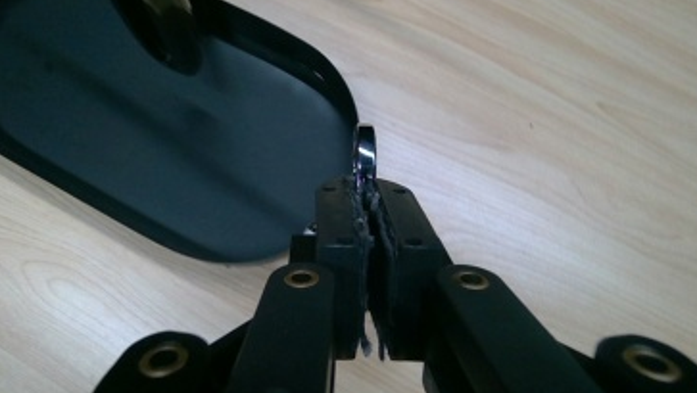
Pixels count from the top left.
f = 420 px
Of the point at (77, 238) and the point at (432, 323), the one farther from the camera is the point at (77, 238).
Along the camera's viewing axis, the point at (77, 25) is 11.4 in out.
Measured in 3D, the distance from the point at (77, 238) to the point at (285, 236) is 5.3 in.
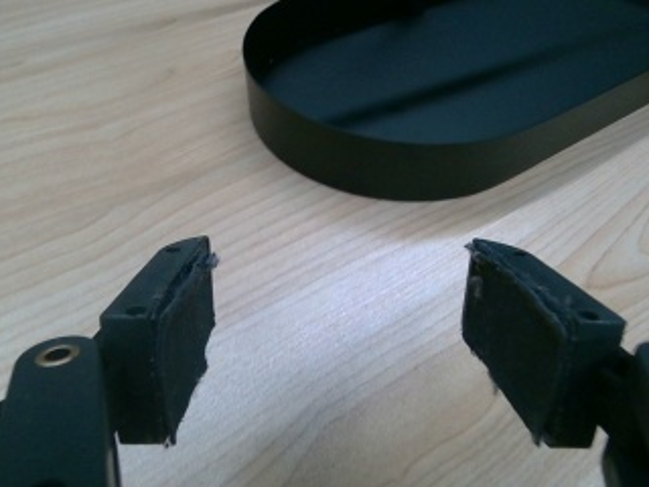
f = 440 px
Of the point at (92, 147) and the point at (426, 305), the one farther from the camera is the point at (92, 147).
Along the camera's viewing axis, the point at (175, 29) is 11.1 in out.
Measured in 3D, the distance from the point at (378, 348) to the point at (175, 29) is 9.8 in.
